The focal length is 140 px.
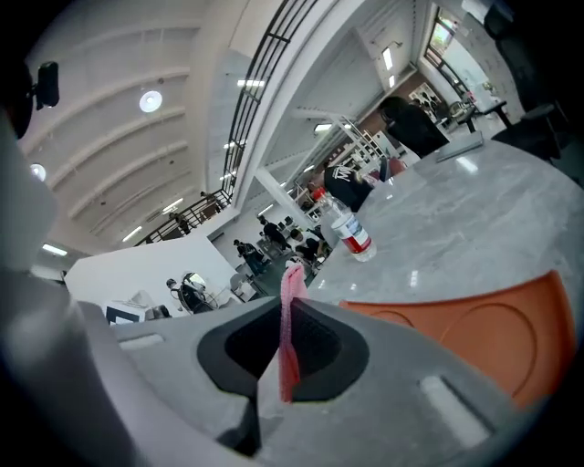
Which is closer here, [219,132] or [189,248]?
[189,248]

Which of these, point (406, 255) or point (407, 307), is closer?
point (407, 307)

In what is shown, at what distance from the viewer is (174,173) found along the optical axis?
4345 mm

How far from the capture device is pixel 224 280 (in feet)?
9.450

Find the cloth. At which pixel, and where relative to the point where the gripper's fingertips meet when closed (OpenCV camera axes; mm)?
(286, 315), offset (5, 12, -12)

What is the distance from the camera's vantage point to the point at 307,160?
103.42 inches

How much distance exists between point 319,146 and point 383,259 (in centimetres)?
258.7

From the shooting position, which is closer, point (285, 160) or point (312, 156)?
point (312, 156)

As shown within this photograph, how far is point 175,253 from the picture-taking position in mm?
2493

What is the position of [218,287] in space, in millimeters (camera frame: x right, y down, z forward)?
(-1557, 1295, 2726)

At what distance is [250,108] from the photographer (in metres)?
2.352

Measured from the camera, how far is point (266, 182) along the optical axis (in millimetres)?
3223

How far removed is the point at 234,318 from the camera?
6.4 cm

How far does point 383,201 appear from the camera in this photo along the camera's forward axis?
1.777 feet

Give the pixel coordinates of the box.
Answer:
(474, 329)

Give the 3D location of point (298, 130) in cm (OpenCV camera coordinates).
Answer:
(26.9, -265.9, 324.6)

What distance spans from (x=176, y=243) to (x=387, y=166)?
380.8 cm

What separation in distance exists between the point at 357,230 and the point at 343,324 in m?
0.291

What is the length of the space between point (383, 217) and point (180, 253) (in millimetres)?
3519
